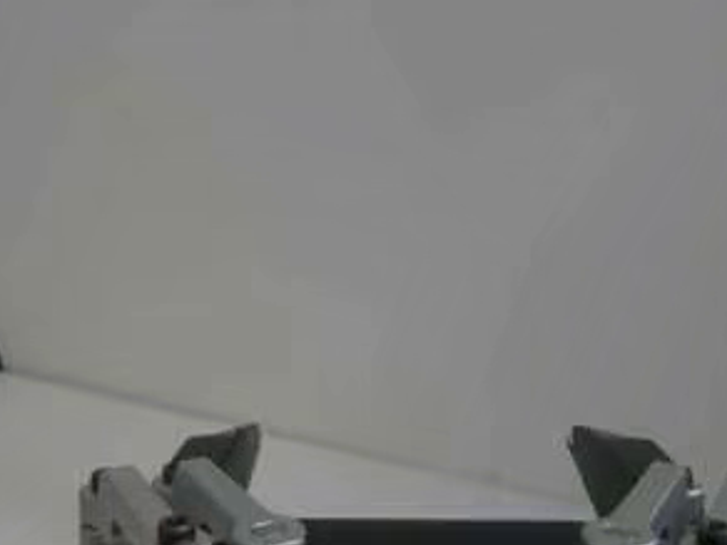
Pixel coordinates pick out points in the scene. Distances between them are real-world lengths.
Prompt: Please give distance of pixel (x=90, y=404) from pixel (x=295, y=456). A rough figure will do.
Response: Around 16 cm

Prompt: Report the depth value at pixel (x=257, y=372). A rough figure will do.
Response: Around 59 cm

Prompt: What is the depth value of pixel (x=275, y=503)? A rough figure will do.
Response: Around 51 cm

Prompt: If I'm looking through this camera, how far away is pixel (x=618, y=120)? A rough figure will do.
Response: Around 49 cm

Prompt: How far from the camera would you say pixel (x=516, y=386) is? A rough figure will do.
Response: Around 55 cm

Prompt: From the camera's point of view, is pixel (x=90, y=404) more than 150 cm away? Reply YES or NO.
Response: NO

Prompt: Tell me the distance from the camera to pixel (x=295, y=456). A rough figure will do.
Response: Around 57 cm

